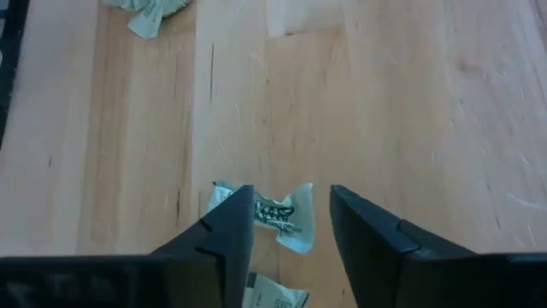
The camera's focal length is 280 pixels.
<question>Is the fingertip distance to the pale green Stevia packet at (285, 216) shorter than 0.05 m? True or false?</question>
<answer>True.</answer>
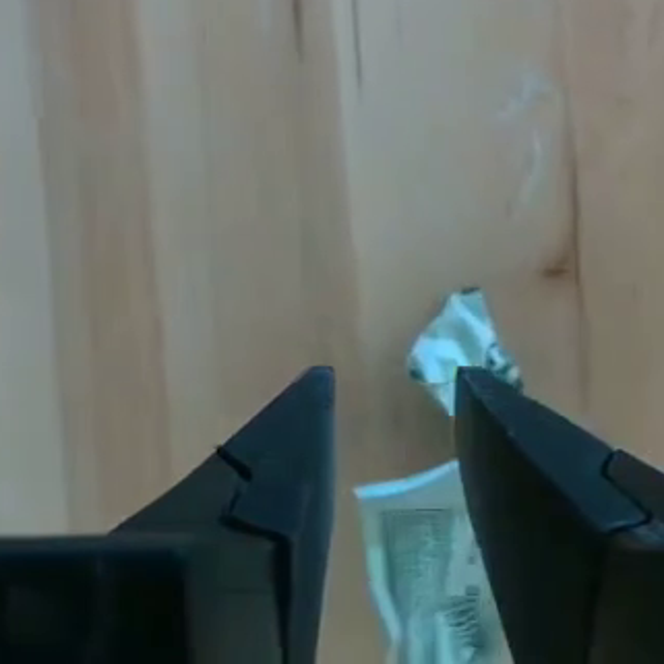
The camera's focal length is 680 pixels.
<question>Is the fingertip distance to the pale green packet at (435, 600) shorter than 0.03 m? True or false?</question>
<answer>False.</answer>
